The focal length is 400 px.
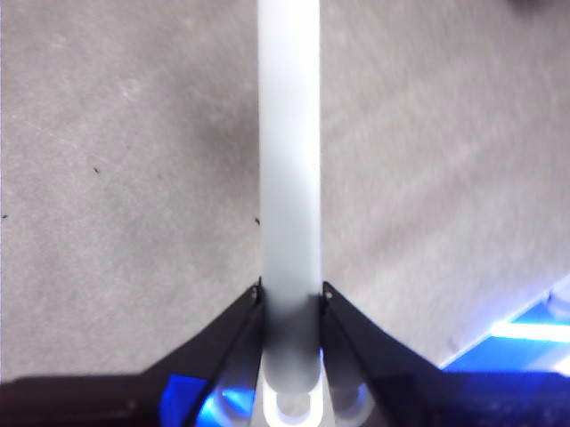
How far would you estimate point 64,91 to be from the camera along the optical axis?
1.011ft

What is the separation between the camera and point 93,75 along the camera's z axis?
31.0 centimetres

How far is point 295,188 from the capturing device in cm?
11.3

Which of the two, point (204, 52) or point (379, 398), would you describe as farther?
point (204, 52)

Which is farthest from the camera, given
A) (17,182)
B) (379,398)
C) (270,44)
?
(17,182)

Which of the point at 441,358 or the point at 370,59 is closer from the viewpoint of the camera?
the point at 441,358

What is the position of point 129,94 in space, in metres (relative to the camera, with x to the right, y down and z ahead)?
(-0.122, -0.090, 0.306)

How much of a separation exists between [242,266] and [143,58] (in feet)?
0.582

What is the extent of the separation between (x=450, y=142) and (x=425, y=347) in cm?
14.5

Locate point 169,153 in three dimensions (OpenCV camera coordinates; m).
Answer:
(-0.090, -0.045, 0.298)

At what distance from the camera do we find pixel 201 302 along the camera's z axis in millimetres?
279

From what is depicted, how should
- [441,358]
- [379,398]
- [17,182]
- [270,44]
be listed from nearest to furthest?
1. [379,398]
2. [270,44]
3. [441,358]
4. [17,182]

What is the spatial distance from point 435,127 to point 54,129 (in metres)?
0.282

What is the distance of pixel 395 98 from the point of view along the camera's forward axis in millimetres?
301

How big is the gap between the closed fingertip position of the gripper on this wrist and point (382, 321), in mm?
162

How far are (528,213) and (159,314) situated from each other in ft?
0.872

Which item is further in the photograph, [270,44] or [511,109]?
[511,109]

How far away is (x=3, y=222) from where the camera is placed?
292mm

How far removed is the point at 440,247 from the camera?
0.926 feet

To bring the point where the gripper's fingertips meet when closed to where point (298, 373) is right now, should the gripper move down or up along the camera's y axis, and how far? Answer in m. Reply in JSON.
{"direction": "down", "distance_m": 0.018}

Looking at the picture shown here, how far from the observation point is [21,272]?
0.936 feet

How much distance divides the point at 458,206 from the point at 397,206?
0.042 metres

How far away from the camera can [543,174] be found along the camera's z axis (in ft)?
0.950

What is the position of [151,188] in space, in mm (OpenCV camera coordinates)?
(-101, -19, 293)

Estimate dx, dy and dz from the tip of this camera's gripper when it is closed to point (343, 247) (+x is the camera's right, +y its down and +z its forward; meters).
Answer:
(0.036, -0.003, 0.151)

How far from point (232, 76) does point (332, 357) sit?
25.2 cm

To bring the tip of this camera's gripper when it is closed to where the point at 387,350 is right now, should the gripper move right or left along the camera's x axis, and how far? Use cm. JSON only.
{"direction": "right", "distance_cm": 2.1}
